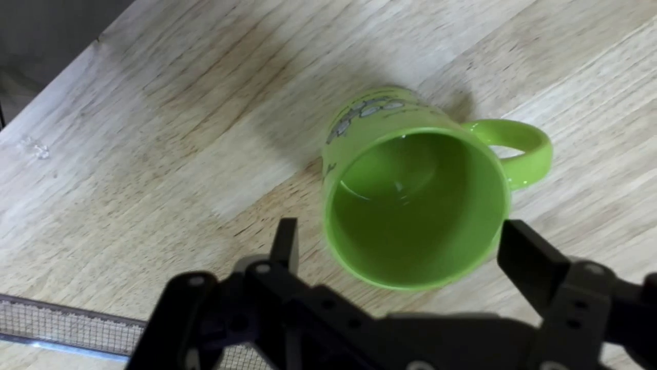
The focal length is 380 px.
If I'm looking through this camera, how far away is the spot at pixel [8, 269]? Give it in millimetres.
About 288 millimetres
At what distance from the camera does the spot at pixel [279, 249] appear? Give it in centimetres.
About 12.9 centimetres
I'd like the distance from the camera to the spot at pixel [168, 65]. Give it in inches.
About 9.1 inches
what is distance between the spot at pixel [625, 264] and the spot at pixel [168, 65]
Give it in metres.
About 0.374 metres
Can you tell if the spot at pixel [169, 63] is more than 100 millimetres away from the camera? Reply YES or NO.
YES
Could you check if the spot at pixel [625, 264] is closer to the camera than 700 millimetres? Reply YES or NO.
YES
